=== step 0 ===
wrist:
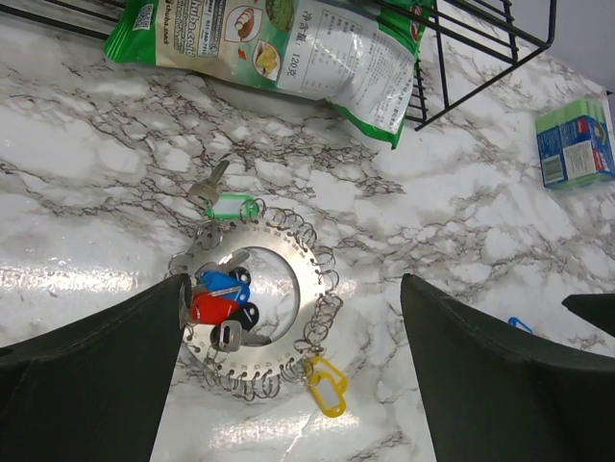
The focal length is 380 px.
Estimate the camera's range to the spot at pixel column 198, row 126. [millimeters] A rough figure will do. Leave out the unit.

340

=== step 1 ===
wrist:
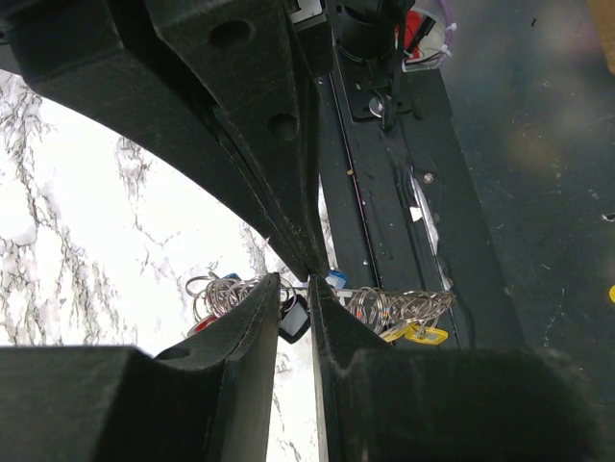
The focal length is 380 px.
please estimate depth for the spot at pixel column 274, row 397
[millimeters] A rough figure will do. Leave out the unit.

343

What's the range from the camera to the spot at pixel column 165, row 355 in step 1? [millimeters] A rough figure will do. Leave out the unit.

72

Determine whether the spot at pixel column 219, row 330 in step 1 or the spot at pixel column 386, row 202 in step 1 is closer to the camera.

spot at pixel column 219, row 330 in step 1

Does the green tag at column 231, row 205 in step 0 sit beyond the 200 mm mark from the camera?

yes

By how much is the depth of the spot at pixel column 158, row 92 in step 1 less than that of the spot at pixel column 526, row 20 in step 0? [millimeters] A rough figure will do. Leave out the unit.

534

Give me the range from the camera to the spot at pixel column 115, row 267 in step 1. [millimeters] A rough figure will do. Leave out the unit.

378

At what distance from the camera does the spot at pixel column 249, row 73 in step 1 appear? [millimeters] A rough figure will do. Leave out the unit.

78

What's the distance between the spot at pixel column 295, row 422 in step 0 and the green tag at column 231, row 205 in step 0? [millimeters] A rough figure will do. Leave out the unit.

200

